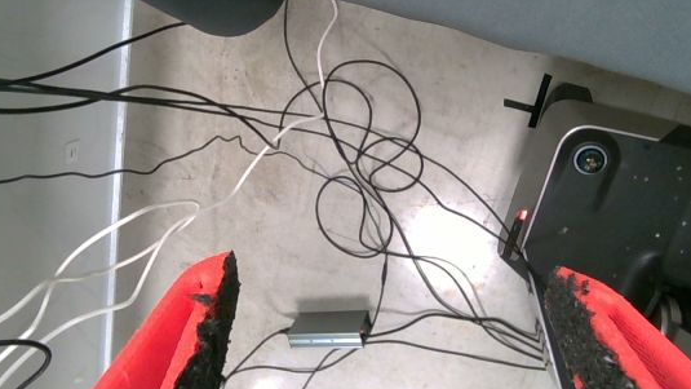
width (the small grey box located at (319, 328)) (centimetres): 9.9
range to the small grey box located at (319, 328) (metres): 1.385
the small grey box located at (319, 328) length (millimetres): 230
